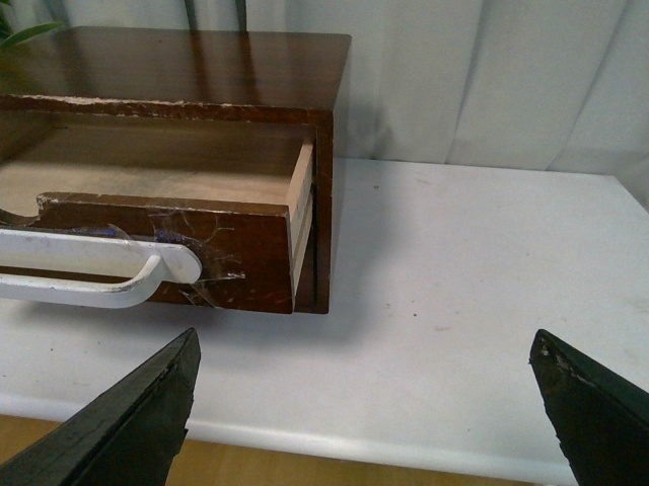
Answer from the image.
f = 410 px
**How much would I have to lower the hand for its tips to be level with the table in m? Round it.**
0.23

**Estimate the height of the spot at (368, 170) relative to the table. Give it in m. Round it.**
0.00

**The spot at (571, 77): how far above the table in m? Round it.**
0.15

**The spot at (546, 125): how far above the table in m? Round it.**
0.08

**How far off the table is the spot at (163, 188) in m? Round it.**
0.13

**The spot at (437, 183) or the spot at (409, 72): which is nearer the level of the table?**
spot at (437, 183)

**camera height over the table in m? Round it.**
0.31

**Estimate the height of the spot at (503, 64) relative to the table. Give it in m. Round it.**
0.17

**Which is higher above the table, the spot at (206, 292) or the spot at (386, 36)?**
spot at (386, 36)

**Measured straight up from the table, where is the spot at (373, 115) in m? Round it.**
0.08

